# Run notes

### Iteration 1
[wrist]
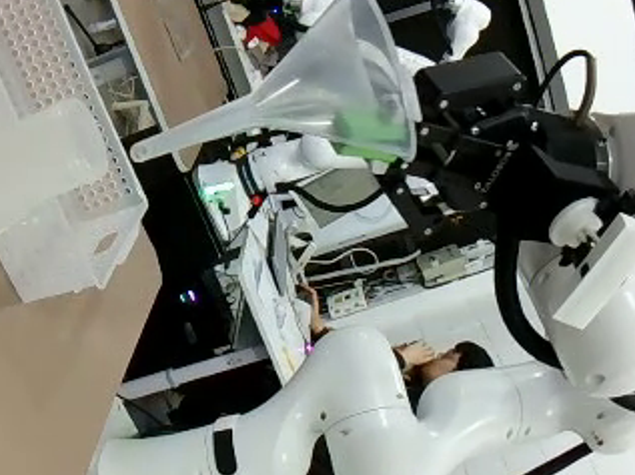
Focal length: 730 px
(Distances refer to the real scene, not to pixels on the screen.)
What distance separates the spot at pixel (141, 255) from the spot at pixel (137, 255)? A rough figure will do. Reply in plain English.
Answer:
Best guess: 1 cm.
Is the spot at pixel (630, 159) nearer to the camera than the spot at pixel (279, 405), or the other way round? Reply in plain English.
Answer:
The spot at pixel (630, 159) is the nearer one.
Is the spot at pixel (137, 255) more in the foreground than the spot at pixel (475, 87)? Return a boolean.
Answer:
false

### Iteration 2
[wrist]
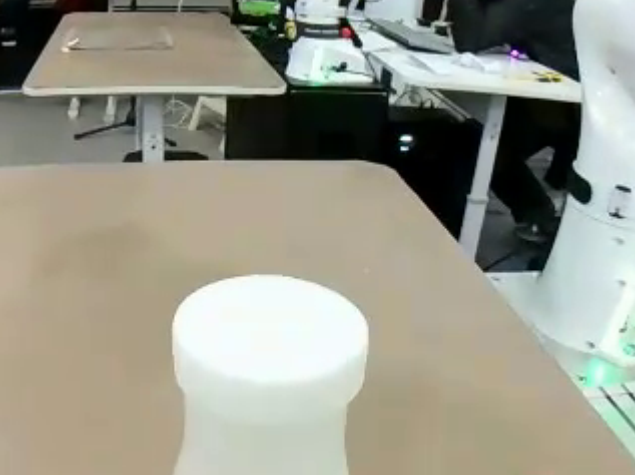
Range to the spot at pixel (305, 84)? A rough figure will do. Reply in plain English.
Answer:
Close to 174 cm.
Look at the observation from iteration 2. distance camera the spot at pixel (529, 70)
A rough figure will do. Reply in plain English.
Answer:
It's 208 cm away.
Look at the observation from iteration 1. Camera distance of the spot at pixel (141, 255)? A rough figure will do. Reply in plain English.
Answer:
Approximately 89 cm.
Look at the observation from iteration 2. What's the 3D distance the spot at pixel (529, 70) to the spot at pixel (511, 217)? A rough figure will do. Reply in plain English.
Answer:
roughly 76 cm
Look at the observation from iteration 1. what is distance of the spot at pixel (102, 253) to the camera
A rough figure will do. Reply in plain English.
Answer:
Roughly 63 cm.
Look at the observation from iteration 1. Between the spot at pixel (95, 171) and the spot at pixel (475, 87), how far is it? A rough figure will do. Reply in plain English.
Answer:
About 22 cm.
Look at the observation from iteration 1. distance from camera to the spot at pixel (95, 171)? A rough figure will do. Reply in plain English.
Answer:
Its depth is about 37 cm.
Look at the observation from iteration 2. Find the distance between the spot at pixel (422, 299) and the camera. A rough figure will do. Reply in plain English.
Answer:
Approximately 56 cm.
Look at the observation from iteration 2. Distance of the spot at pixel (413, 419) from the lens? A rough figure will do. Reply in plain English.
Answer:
Depth: 42 cm.
